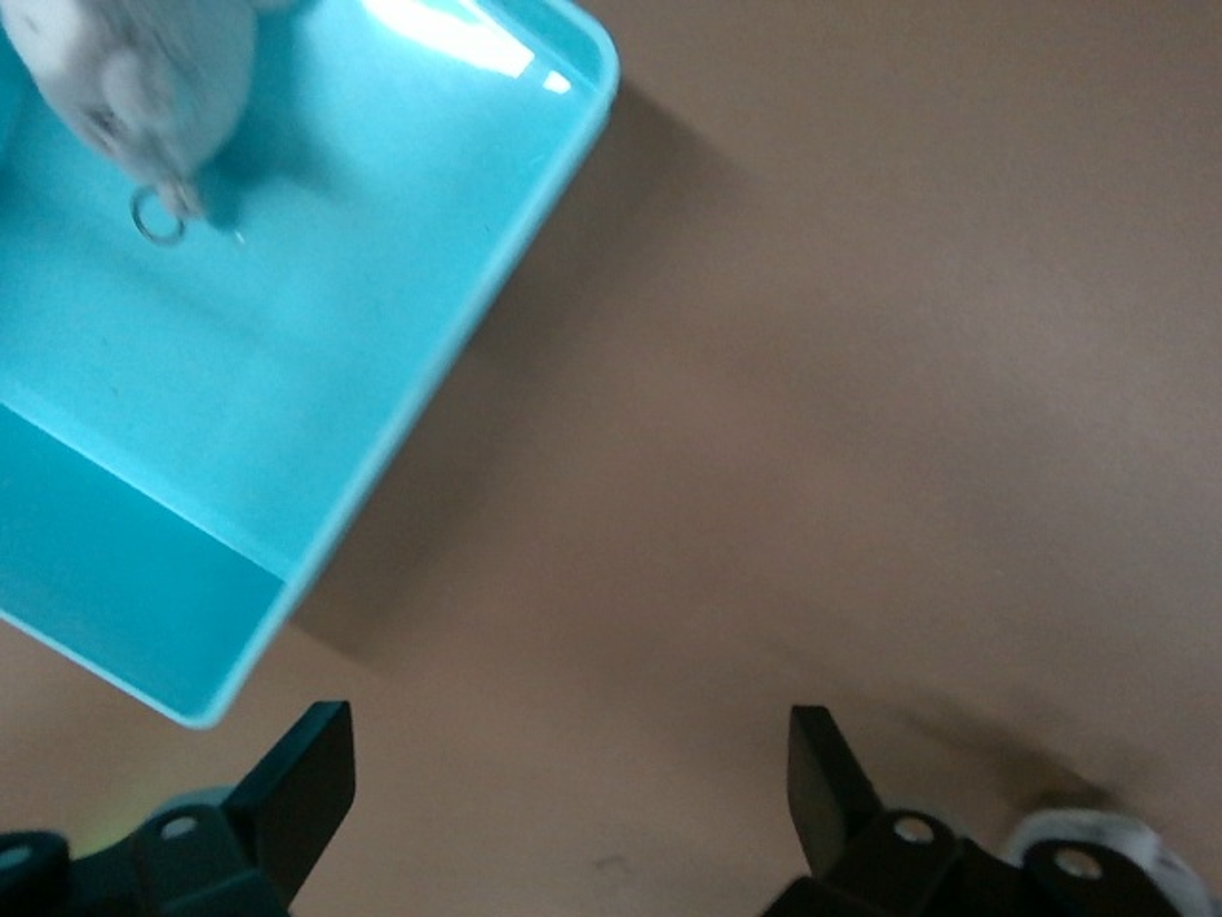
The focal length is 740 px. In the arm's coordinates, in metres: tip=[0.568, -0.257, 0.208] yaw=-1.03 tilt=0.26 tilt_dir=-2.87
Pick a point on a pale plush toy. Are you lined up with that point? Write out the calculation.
Pale plush toy: pixel (146, 77)
Where the gripper would land: (624, 448)
Offset right in the image ≈ -0.157 m
Offset up in the image ≈ 0.158 m
Image right, in the arm's axes = (cos(yaw), sin(yaw)) = (cos(-1.03), sin(-1.03)) = (0.515, -0.857)
Image up, in the arm's axes = (-sin(yaw), cos(yaw)) = (0.857, 0.515)
Move = offset right × image right + offset up × image up = -0.157 × (0.515, -0.857) + 0.158 × (0.857, 0.515) = (0.055, 0.216) m
Target = tip + move = (0.568, -0.257) + (0.055, 0.216) = (0.623, -0.041) m
Length of the move = √(0.055² + 0.216²) = 0.223 m
Lined up (within 0.02 m)? 0.223 ≥ 0.02, so no
